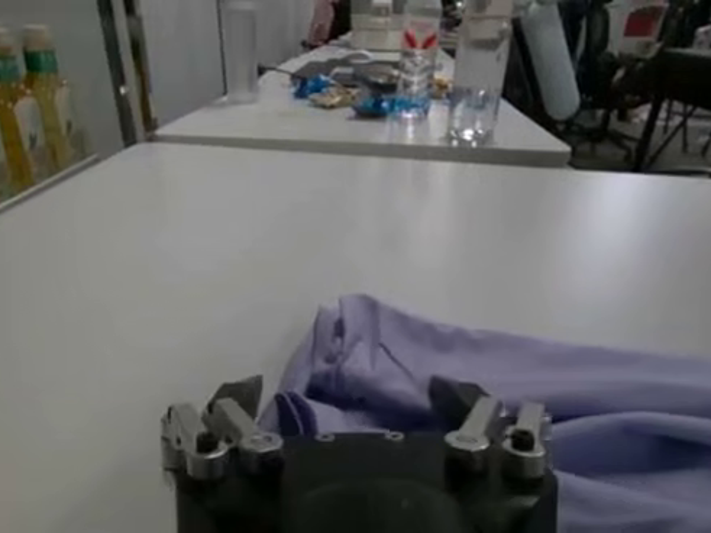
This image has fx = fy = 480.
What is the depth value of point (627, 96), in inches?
About 134 inches from the camera.
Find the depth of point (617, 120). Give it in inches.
Maybe 154 inches.
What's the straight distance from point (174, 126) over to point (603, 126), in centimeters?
Looks like 372 centimeters.
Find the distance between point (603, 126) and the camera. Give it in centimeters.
367 centimeters or so.
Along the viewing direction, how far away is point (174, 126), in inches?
It's 28 inches away.
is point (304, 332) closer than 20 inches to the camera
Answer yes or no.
yes
